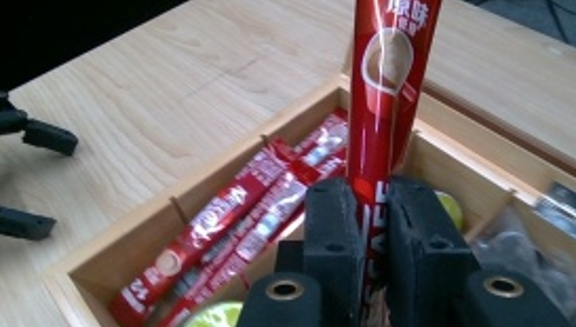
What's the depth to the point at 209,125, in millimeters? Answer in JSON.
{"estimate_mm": 425}
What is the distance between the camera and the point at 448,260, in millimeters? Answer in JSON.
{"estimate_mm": 71}
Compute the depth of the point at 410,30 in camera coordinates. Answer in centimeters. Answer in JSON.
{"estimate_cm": 8.8}
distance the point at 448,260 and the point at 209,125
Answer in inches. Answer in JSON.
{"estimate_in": 14.6}
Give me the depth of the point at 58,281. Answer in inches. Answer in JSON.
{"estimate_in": 9.9}
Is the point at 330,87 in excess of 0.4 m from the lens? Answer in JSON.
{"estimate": false}
